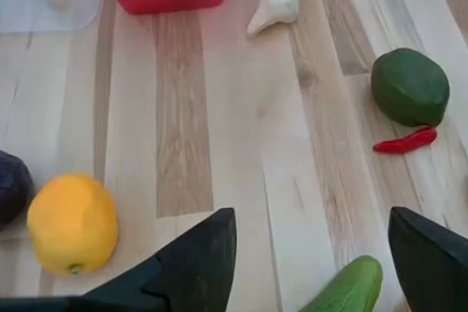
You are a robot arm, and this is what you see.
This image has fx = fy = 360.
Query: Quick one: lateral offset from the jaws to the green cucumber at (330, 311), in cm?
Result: right 2.0 cm
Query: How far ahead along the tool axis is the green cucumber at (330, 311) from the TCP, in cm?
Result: 8.3 cm
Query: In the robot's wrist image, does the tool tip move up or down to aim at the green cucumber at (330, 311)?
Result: down
